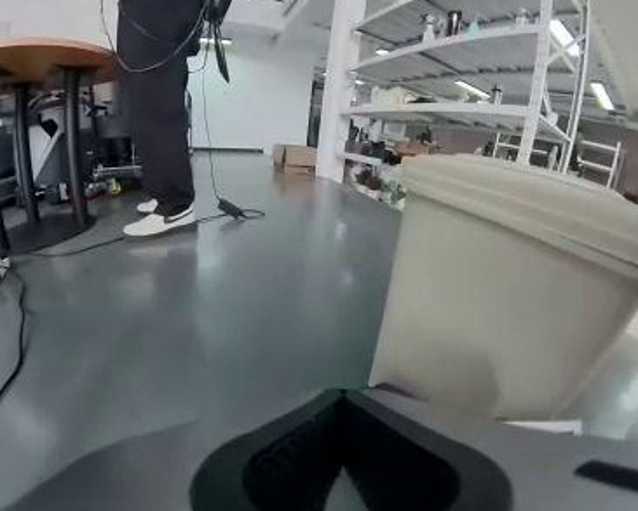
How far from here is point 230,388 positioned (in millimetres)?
428

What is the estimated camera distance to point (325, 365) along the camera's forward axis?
19.68 inches

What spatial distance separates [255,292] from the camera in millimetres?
720

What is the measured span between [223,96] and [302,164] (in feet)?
11.281

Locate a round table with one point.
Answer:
(13, 72)

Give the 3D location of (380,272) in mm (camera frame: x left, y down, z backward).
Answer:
(-216, 61, -899)

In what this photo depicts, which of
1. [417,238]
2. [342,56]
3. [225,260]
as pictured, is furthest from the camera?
[342,56]

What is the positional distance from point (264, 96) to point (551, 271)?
20.077 feet

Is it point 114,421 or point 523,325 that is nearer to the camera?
point 523,325

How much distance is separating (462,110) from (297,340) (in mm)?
1457

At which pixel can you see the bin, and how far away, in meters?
(511, 279), 0.179 meters

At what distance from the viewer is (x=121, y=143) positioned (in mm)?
1978

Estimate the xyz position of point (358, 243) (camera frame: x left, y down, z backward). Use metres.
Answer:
(-0.172, -0.054, -1.139)

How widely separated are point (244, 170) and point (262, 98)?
3.211 metres

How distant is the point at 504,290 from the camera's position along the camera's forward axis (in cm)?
18.6

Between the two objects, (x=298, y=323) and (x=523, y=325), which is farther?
(x=298, y=323)

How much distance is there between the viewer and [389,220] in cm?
152.9

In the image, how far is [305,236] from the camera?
3.781 feet

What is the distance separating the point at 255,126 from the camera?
528.1 cm
